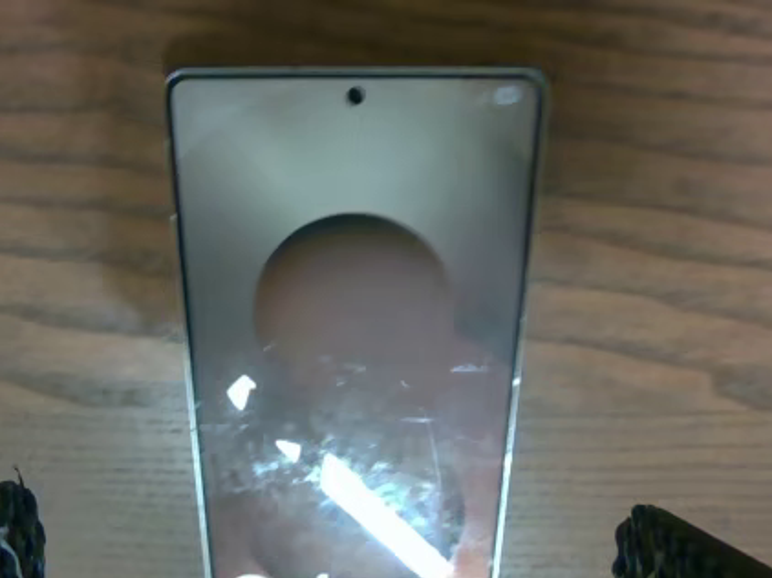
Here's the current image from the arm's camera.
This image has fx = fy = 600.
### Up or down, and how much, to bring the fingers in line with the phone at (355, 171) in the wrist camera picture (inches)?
Should be 1.9 inches up.

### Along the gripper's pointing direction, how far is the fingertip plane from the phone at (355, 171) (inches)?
2.1 inches ahead.

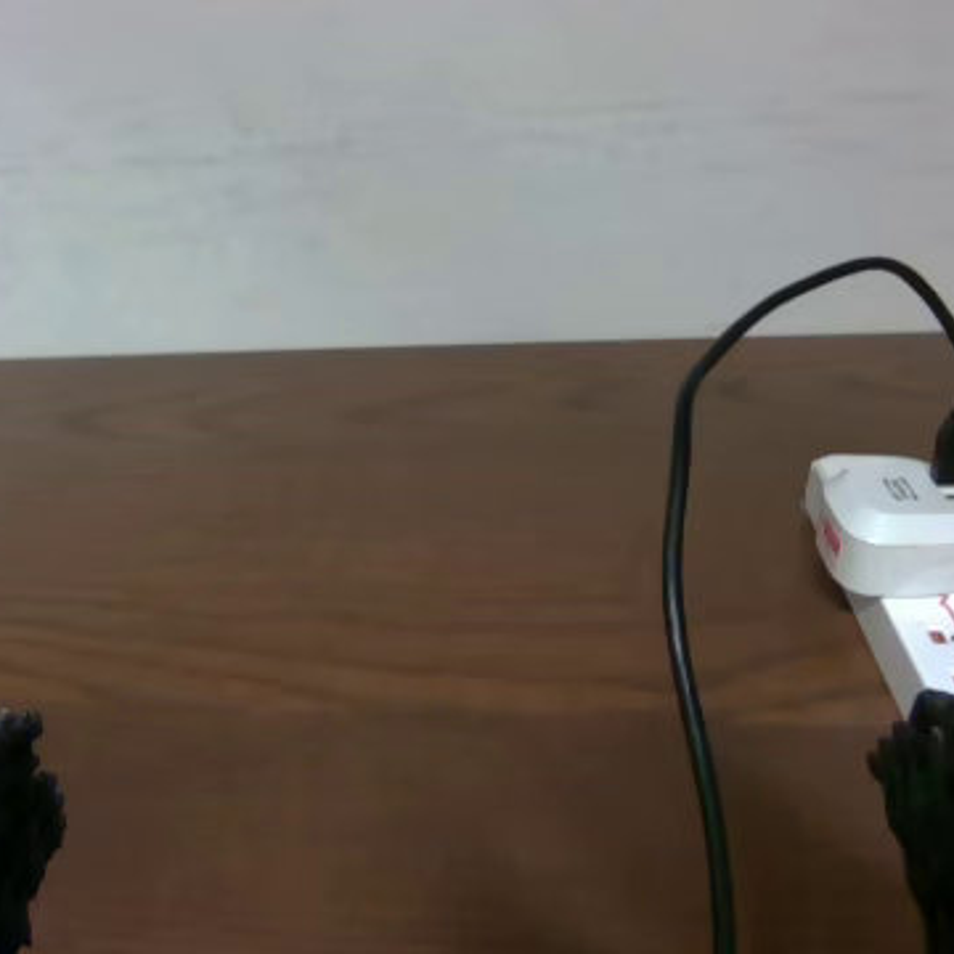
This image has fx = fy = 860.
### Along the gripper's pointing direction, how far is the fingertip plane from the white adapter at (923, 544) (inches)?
7.8 inches ahead.

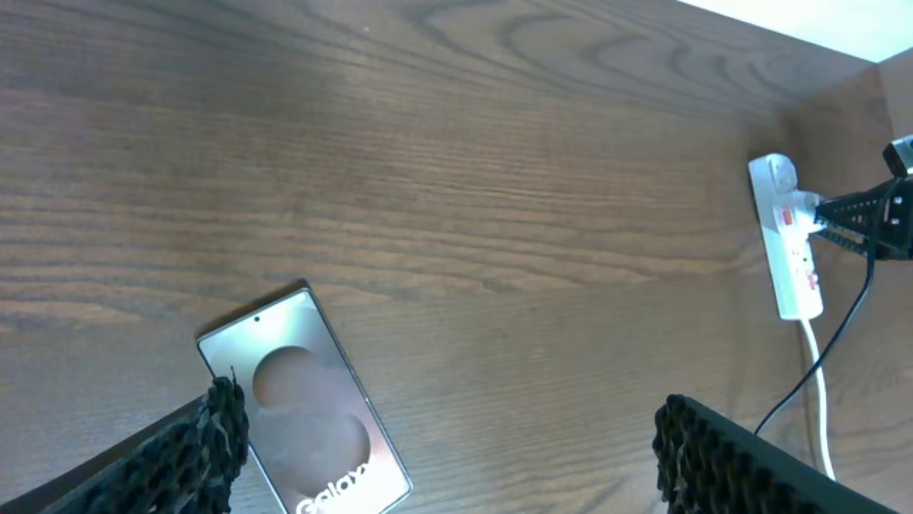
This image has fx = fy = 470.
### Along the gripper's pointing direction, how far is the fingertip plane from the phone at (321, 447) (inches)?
5.9 inches ahead.

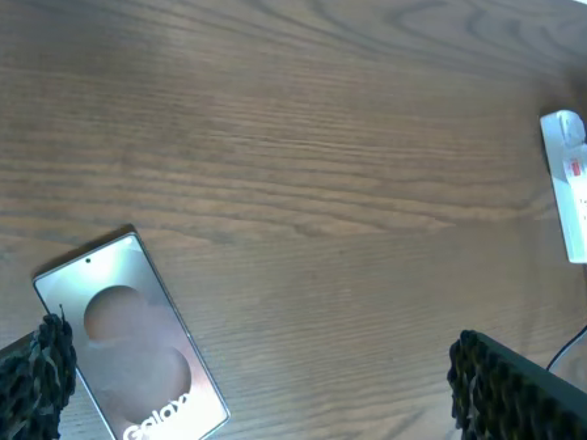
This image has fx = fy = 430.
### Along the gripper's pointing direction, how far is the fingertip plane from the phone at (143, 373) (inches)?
6.0 inches ahead.

